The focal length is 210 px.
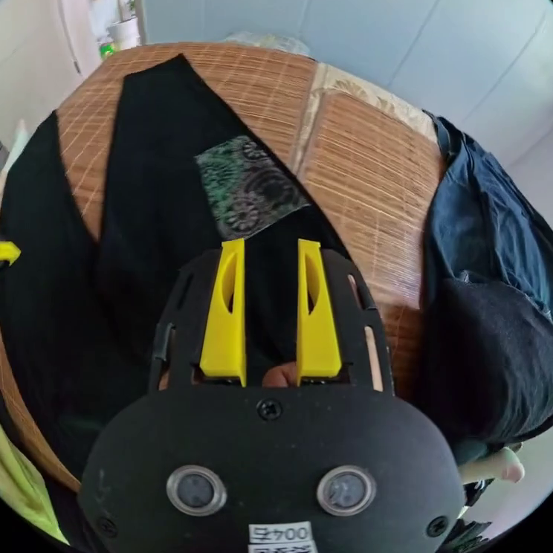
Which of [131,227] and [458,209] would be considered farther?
[458,209]

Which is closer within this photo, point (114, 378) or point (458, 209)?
point (114, 378)

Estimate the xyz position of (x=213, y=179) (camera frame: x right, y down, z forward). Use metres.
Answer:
(-0.101, -0.152, 0.299)

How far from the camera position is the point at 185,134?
1.018 ft

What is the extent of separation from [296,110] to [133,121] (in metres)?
0.361

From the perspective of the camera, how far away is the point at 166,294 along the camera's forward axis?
0.842 ft

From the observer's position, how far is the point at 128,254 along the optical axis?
0.841ft

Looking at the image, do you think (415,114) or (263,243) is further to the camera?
(415,114)

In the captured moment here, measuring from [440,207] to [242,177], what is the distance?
1.411 ft

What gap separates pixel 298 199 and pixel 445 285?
27.4 cm

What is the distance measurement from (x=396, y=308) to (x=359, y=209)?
17.8 cm

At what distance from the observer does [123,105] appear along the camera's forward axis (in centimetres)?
30.4

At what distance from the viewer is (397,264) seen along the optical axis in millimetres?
323

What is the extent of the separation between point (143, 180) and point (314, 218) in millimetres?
291

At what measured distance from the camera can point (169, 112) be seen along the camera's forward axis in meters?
0.316

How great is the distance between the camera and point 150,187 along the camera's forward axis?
28.2 cm

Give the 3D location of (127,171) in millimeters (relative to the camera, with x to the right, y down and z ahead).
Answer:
(-265, -177, 280)

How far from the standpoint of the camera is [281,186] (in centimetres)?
30.6

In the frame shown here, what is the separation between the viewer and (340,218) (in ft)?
1.052

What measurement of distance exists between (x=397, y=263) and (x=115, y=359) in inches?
17.94

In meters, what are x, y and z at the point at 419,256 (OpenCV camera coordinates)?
(0.269, -0.032, 0.337)
